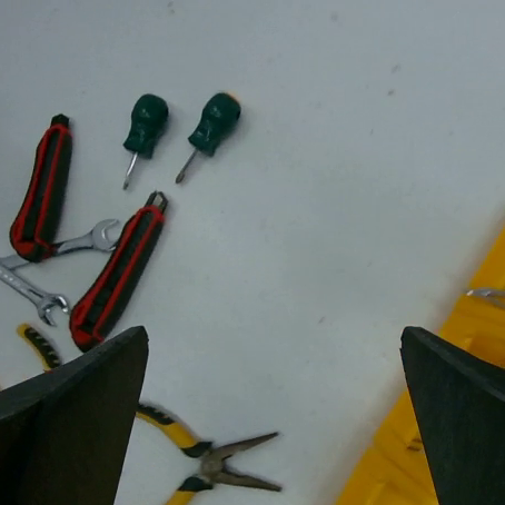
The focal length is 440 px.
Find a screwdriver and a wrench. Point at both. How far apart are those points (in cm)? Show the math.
Screwdriver: pixel (223, 110), depth ≈ 40.8 cm
Wrench: pixel (45, 300), depth ≈ 41.1 cm
Gap across the image ≈ 24.6 cm
Depth gap = 41.1 - 40.8 = 0.3 cm
Total distance = sqrt(gap across the image^2 + depth gap^2) = sqrt(24.6^2 + 0.3^2) = 24.6 cm
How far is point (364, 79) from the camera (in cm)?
42.9
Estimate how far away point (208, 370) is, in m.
0.379
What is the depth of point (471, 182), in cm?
39.0
